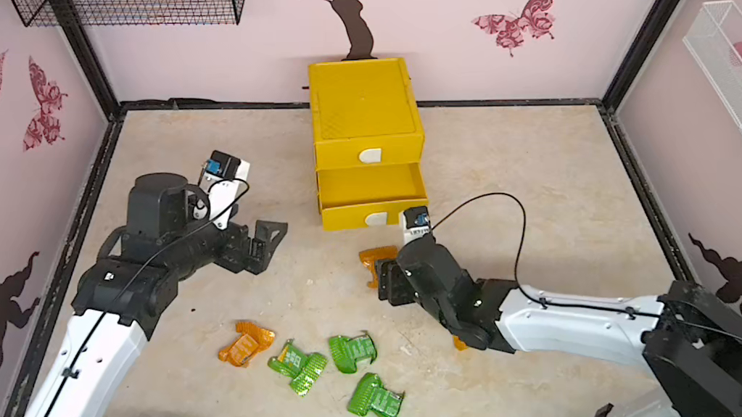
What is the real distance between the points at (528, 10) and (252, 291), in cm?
79.8
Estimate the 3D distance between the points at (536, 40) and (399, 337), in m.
0.705
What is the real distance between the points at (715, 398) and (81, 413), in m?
0.526
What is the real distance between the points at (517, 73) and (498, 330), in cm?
74.0
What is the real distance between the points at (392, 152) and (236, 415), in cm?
48.6
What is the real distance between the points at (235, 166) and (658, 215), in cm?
91.7
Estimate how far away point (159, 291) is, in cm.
52.9
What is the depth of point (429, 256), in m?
0.666
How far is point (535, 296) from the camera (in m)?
0.602
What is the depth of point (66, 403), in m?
0.442
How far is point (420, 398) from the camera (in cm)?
82.5
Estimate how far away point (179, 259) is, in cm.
60.1
